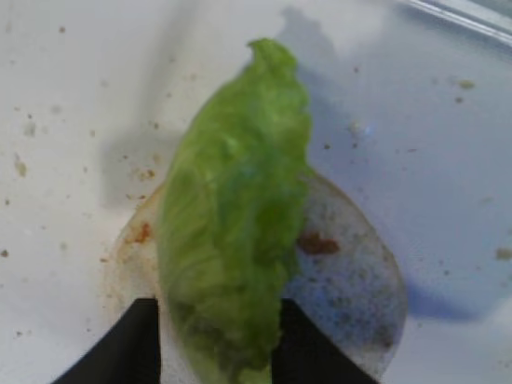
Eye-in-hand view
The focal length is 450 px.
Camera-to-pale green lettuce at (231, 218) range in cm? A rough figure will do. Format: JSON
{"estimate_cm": 10}
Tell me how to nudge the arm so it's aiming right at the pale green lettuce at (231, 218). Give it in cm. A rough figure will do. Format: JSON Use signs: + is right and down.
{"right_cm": 0, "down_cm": -4}
